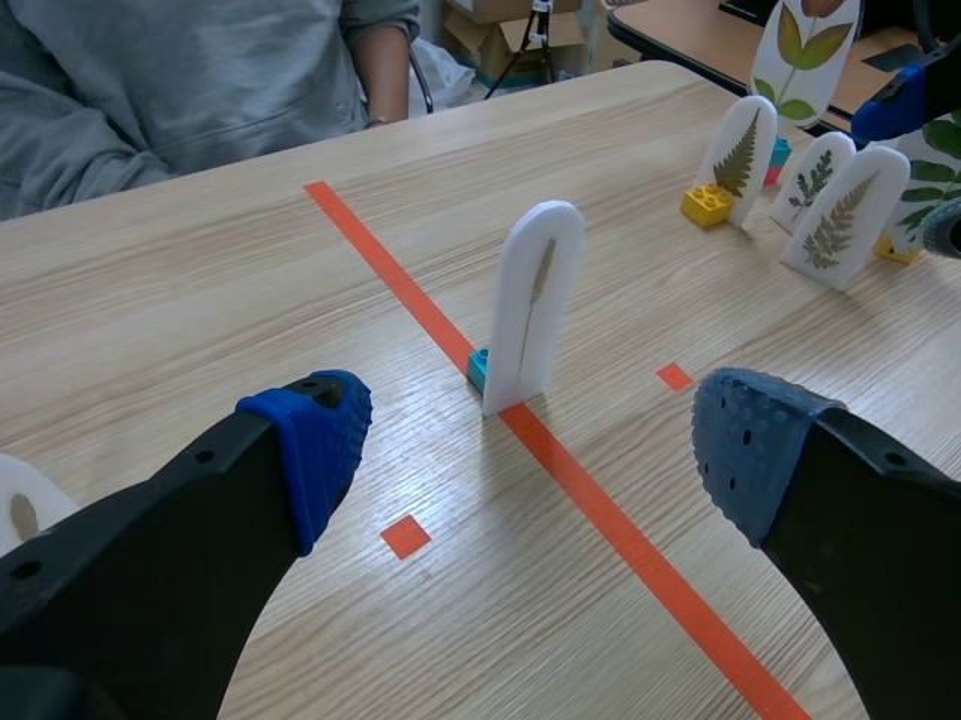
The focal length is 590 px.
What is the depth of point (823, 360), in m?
0.442
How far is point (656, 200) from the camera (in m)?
0.561
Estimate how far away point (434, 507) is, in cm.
33.4
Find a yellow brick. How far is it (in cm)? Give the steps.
Location: (709, 203)
Edge pixels: (688, 192), (726, 217)
Apparent size = √((726 − 688)² + (217 − 192)²) = 45 px
Physical size ≈ 4.1 cm
Distance from the camera = focal length × physical size / apparent size = 590 × 4.1 / 45 = 53.8 cm
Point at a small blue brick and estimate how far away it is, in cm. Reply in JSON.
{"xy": [475, 368], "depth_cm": 38.4}
